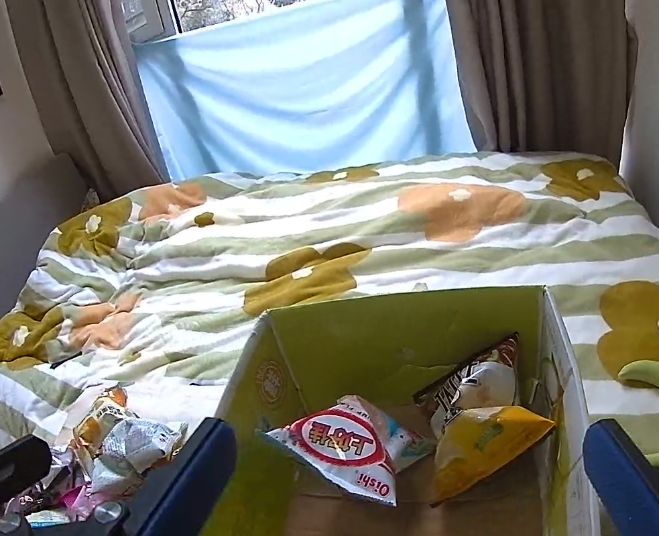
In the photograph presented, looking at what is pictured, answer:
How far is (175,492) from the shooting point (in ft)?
0.263

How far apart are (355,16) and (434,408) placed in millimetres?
1331

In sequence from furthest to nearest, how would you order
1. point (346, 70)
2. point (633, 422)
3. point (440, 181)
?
point (346, 70), point (440, 181), point (633, 422)

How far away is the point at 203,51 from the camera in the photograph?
54.13 inches

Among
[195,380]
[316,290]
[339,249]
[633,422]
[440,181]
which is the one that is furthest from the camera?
[440,181]

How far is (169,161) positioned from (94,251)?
0.622 m

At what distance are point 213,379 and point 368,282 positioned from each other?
1.186ft

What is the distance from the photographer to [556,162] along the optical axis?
1.043 m

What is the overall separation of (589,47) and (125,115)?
160.3 cm

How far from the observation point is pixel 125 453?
13.64 inches

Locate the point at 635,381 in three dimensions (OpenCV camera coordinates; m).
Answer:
(0.454, 0.165, 0.475)

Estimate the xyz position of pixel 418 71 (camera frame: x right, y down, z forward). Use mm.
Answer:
(280, -690, 1295)

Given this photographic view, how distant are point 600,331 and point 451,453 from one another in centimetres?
46.5

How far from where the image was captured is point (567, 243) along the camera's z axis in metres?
0.752

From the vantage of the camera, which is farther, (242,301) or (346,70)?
(346,70)

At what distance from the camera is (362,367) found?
375mm

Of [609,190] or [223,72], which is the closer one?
[609,190]

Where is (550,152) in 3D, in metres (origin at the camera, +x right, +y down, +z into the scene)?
(0.679, -0.383, 1.131)

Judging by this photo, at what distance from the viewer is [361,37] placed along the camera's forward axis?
1267mm

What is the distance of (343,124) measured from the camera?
146.4 cm

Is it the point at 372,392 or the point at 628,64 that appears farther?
the point at 628,64

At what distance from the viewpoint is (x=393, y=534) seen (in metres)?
0.282

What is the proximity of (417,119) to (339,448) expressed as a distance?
134.3cm
